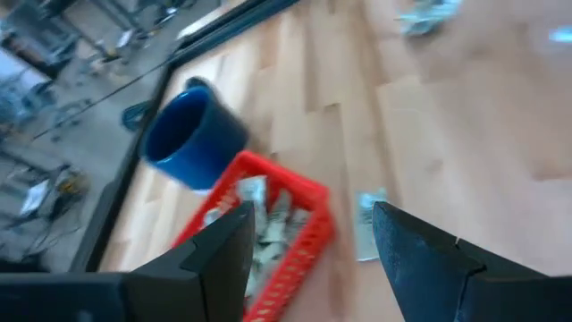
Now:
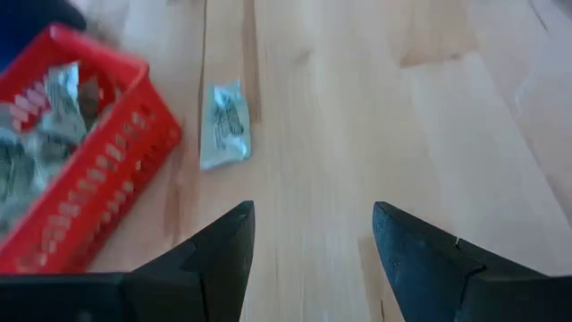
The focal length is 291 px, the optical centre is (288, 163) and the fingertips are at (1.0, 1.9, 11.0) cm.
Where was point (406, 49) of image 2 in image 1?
[540, 163]
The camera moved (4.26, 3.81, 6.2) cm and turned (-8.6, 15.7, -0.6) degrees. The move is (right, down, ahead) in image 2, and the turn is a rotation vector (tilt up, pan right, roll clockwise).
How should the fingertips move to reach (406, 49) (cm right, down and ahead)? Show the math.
Same point in image 1: (540, 163)
Lens distortion: small
Corrected for the turn = (540, 163) rotated by (8.6, -15.7, 0.6) degrees = (427, 124)
Disparity in y = 124 - 49 = 75 px
Pixels from centre = 124 - 163 = -39 px
Depth = (focal length × move down - pixels from centre × move ahead) / disparity = (291 × 3.81 - (-39) × 6.2) / 75 = (1108.71 - (-241.8)) / 75 = 1350.51 / 75 = 18.0 cm
Right of the camera = (x - centre x) × depth / focal length = (406 - 288) × 18.0 / 291 = 7.3 cm
Down from the camera = (y - centre y) × depth / focal length = (49 - 163) × 18.0 / 291 = -7.1 cm
Offset = (right, down, depth) - fingertips = (7.3, -7.1, 18.0) - (1.0, 1.9, 11.0) = (6.3, -9.0, 7.0) cm
Between the fingers? no
